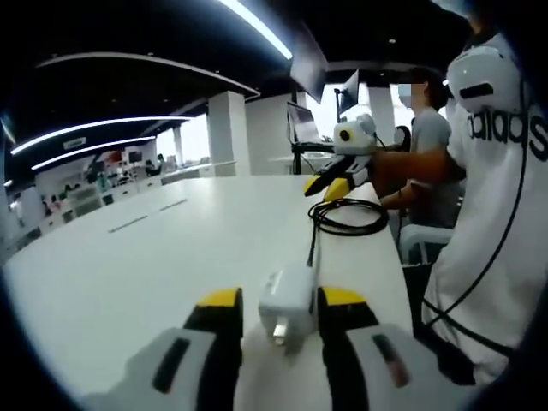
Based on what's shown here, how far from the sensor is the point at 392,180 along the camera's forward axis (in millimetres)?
313

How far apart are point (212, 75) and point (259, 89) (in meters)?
1.70

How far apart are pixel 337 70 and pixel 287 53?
1735 millimetres

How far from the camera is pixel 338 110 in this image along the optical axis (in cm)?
153.0

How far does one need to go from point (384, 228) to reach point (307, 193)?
0.473 ft

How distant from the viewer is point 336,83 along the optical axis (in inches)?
141.03

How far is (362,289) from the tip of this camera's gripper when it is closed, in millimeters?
90

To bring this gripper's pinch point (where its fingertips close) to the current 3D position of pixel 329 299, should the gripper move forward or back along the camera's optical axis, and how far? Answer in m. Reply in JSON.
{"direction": "back", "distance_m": 0.038}

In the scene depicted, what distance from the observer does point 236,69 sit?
2972 millimetres

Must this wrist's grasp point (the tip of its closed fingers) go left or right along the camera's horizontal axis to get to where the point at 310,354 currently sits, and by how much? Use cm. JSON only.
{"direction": "right", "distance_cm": 2.5}

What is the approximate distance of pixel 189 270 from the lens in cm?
19.3

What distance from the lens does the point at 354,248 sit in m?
0.21

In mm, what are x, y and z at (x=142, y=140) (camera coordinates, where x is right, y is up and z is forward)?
(-5009, 2384, 5015)

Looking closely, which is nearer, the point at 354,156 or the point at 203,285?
the point at 203,285

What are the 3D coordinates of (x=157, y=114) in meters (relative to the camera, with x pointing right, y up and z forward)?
(-3.569, 2.716, 4.025)

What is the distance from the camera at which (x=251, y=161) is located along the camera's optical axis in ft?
17.31

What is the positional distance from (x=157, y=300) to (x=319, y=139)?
1.16 m

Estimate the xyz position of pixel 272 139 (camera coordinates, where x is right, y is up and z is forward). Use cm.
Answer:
(-11.6, 182.7, 485.7)

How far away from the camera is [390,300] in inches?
4.73

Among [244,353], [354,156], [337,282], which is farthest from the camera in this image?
[354,156]

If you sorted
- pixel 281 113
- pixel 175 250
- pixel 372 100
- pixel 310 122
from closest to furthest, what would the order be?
pixel 175 250
pixel 310 122
pixel 372 100
pixel 281 113

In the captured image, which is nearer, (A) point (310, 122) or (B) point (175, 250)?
(B) point (175, 250)

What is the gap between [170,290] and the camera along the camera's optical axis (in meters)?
0.15

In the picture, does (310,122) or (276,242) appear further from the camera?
(310,122)

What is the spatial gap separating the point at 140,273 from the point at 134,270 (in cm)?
1.9

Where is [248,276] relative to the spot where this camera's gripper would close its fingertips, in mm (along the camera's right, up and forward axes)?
(-28, -27, 58)

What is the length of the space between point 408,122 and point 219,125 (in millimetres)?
4866
